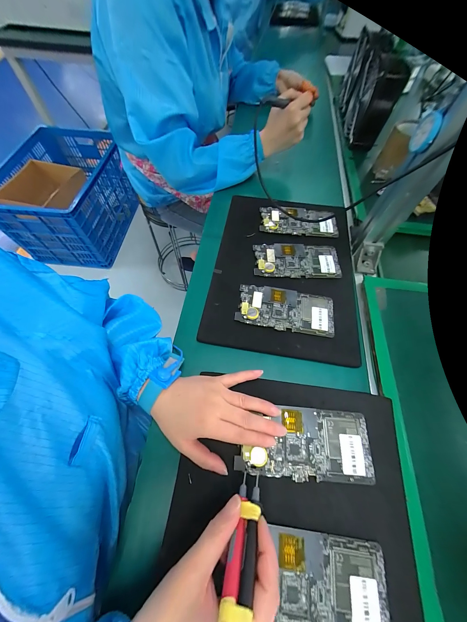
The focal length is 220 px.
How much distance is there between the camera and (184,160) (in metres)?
0.482

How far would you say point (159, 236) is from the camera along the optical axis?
1116 mm

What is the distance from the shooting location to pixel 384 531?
0.232 m

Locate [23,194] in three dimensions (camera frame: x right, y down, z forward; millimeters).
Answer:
(-1205, -674, 1292)

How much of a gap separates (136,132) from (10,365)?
1.672 feet

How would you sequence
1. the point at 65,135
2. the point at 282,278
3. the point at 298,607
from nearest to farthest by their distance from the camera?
the point at 298,607
the point at 282,278
the point at 65,135

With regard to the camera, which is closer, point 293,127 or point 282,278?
point 282,278

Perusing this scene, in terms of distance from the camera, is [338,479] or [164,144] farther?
[164,144]

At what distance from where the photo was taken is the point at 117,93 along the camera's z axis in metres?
0.514

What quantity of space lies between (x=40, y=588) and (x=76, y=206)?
47.41 inches

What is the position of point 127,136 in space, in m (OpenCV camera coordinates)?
(-0.283, -0.467, 0.601)

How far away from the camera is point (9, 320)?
192 mm

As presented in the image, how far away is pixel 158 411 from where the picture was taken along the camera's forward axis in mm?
265

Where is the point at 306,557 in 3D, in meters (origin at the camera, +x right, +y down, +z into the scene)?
(0.071, 0.239, 0.217)

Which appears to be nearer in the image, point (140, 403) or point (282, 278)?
point (140, 403)

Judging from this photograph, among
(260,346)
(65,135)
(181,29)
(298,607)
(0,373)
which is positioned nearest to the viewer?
(0,373)

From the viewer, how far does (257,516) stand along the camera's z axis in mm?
190

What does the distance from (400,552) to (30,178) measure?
1888 mm

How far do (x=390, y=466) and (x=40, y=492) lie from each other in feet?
1.113

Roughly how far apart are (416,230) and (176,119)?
0.528 meters

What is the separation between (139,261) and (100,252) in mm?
195

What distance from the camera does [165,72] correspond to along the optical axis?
41.8 cm

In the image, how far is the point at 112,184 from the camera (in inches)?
50.50
